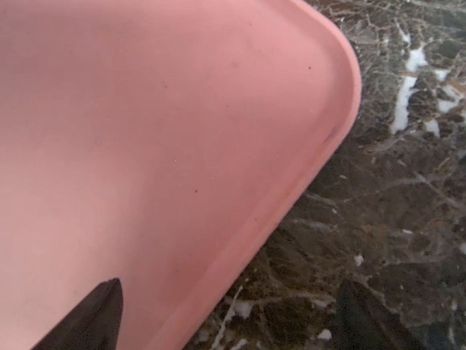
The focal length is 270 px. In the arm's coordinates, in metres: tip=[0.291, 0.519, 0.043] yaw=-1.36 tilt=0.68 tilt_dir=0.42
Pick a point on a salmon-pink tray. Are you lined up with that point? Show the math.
Salmon-pink tray: at (54, 77)
Spot straight below the gripper: (233, 276)
Gap right in the image ≈ -0.092 m
Gap up in the image ≈ 0.089 m
Image right, in the arm's axes = (cos(yaw), sin(yaw)) = (cos(-1.36), sin(-1.36)) = (0.209, -0.978)
Image up, in the arm's axes = (-sin(yaw), cos(yaw)) = (0.978, 0.209)
Move = gap right × image right + gap up × image up = -0.092 × (0.209, -0.978) + 0.089 × (0.978, 0.209) = (0.068, 0.109) m
Target = tip + move = (0.291, 0.519) + (0.068, 0.109) = (0.359, 0.628) m
Distance to move = √(0.068² + 0.109²) = 0.128 m
Lined up (within 0.02 m)? 0.128 ≥ 0.02, so no
